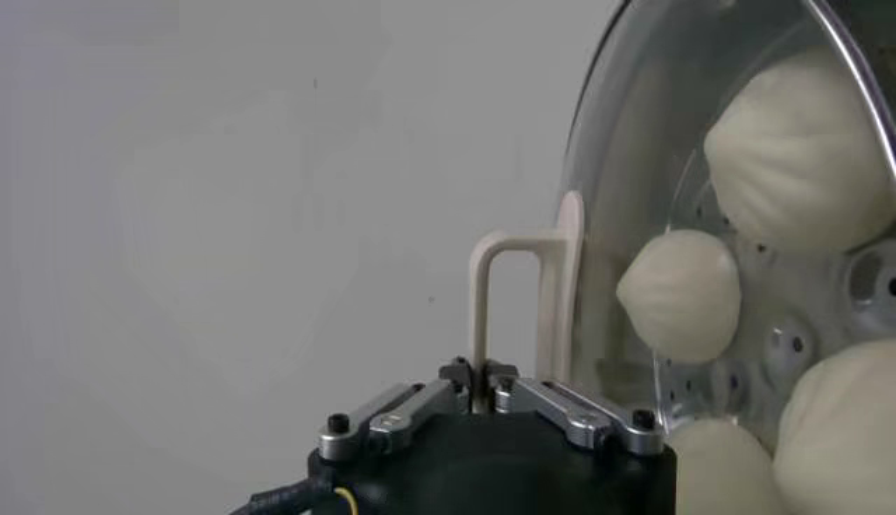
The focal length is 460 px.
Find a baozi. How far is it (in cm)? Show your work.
Location: (679, 284)
Opposite edges: (641, 250), (730, 339)
Span in the image = √((730 - 641)² + (339 - 250)²) = 126 px
True span ≈ 6.7 cm
Distance = focal length · true span / span in the image = 460 · 6.7 / 126 = 24.5 cm
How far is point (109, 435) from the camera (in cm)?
58.0
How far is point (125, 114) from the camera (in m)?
0.508
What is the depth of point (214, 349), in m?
0.552
